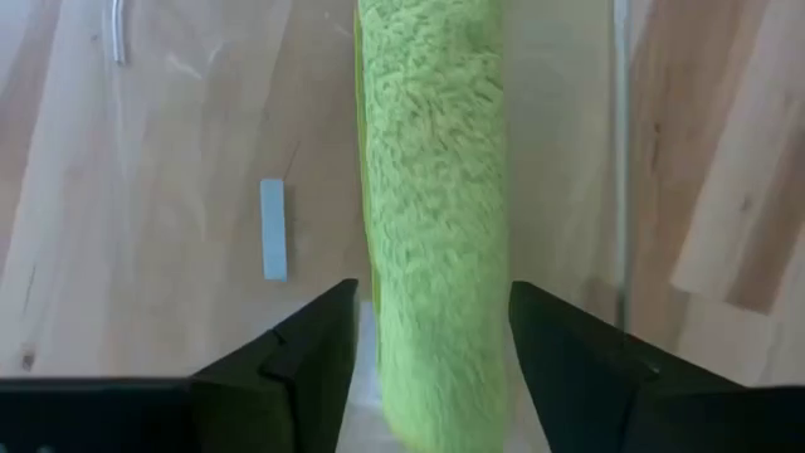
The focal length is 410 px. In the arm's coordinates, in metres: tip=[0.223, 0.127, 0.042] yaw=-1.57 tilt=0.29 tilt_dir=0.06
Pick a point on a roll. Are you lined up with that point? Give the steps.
Roll: pixel (433, 164)
Spot straight below the gripper: (441, 293)
Gap right in the picture ~ -0.003 m
Gap up in the picture ~ 0.037 m
Picture right, in the arm's axes = (cos(yaw), sin(yaw)) = (cos(-1.57), sin(-1.57)) = (0.001, -1.000)
Picture up, in the arm's axes = (-sin(yaw), cos(yaw)) = (1.000, 0.001)
Move = gap right * picture right + gap up * picture up = -0.003 * (0.001, -1.000) + 0.037 * (1.000, 0.001) = (0.037, 0.003) m
Target = tip + move = (0.223, 0.127) + (0.037, 0.003) = (0.260, 0.130) m
Length of the move = sqrt(0.037**2 + 0.003**2) = 0.037 m
Lined up (within 0.02 m)? 0.037 >= 0.02, so no
